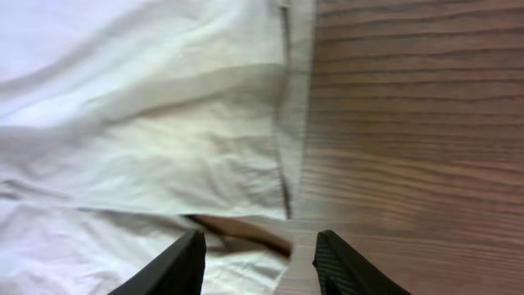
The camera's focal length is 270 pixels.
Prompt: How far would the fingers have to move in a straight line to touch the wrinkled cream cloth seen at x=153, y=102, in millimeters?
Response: 170 millimeters in a straight line.

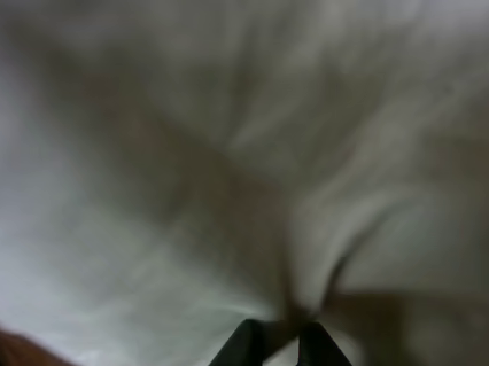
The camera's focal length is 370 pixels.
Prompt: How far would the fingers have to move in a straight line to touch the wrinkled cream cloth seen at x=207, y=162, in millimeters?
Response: 114 millimeters in a straight line.

